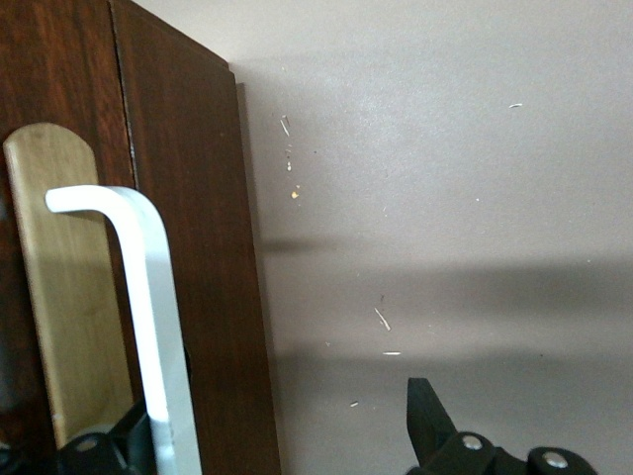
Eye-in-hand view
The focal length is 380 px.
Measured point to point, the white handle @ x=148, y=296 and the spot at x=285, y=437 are 217 millimetres apart.
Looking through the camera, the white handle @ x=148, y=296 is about 114 millimetres away.
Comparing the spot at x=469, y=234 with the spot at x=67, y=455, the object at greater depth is the spot at x=469, y=234.
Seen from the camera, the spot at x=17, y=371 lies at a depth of 113 millimetres.
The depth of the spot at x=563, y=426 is 227 millimetres.
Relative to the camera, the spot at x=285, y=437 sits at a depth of 285 millimetres.
